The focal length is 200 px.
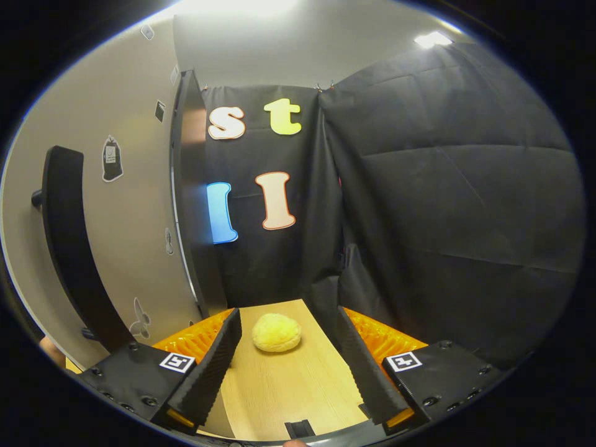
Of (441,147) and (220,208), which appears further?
(220,208)

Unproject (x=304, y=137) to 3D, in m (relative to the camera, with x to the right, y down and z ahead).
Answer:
(0.038, -0.510, 0.949)

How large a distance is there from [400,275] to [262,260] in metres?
0.605

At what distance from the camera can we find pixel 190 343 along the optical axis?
0.266 ft

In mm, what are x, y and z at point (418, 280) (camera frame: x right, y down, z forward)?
(417, 218, 567)

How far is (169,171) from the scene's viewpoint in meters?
0.301

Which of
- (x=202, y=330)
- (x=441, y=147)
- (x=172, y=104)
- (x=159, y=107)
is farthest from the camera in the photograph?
(x=441, y=147)

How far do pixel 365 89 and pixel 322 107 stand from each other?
0.325 metres

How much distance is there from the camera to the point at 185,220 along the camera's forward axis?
0.336 meters

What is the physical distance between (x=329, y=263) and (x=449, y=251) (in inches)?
23.43

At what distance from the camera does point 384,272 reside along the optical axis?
72.9cm

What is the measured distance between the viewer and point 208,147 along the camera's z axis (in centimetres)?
78.1

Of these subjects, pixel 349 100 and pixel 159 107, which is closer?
pixel 159 107

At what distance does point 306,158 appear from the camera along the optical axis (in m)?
0.964

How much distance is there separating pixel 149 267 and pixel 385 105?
888 millimetres

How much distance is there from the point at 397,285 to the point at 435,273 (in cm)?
19.5

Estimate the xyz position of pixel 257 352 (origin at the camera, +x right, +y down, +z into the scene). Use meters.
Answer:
(-0.117, 0.447, 0.474)

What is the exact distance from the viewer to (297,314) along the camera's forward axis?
701 mm

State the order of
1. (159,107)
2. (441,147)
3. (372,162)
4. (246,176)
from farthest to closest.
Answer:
(246,176) > (372,162) > (441,147) > (159,107)

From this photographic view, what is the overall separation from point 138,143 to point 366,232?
0.825 meters

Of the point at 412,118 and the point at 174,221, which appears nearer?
the point at 174,221

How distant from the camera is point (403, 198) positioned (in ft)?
1.955

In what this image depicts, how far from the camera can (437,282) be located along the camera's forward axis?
1.611 ft
